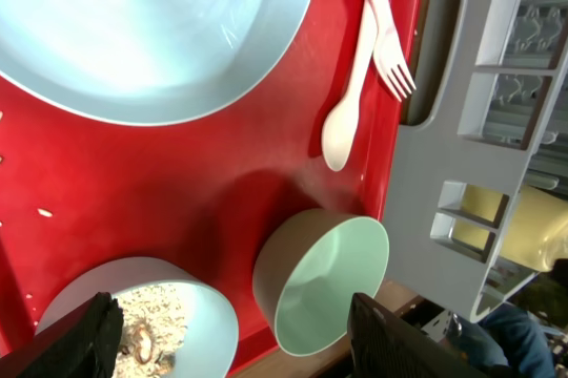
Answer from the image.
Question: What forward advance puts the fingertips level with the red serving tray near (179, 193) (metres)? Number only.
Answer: 0.114

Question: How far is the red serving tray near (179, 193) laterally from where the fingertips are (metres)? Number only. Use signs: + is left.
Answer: 0.033

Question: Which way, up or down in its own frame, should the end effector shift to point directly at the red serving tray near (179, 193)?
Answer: down

